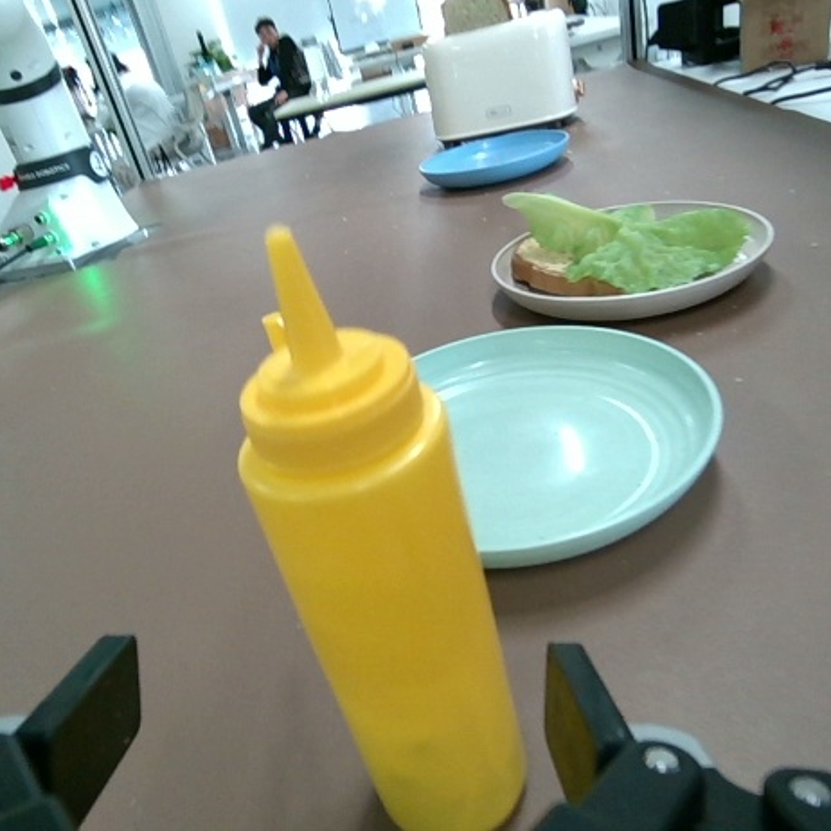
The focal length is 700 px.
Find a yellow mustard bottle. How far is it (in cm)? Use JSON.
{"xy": [348, 475], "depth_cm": 13.3}
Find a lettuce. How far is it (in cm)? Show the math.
Pixel: (635, 250)
Edges: (535, 239), (736, 255)
Size in pixels = √((736 - 535)² + (255 - 239)²) = 202 px
True size ≈ 14.0 cm
Depth = focal length × true size / size in pixels = 700 × 14.0 / 202 = 48.5 cm
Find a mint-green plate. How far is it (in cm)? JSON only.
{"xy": [589, 427], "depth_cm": 36.0}
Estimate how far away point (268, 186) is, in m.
1.223
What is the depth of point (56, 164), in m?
1.026
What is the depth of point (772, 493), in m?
0.297
